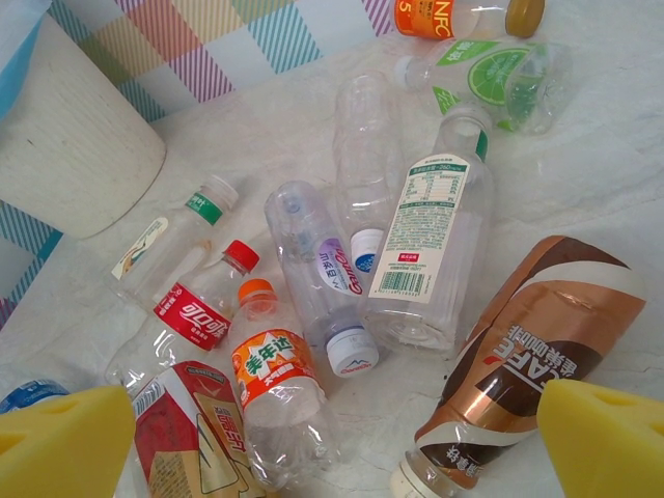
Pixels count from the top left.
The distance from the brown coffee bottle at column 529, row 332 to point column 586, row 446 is 5 inches.
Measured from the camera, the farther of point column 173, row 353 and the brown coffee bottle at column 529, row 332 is point column 173, row 353.
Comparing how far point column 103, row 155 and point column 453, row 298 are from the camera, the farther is point column 103, row 155.
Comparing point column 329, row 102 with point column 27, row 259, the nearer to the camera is point column 329, row 102.
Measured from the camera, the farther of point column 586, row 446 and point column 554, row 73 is point column 554, row 73.
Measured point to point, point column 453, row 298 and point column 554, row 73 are 8 inches apart.
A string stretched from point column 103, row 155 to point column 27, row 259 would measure 12 inches.
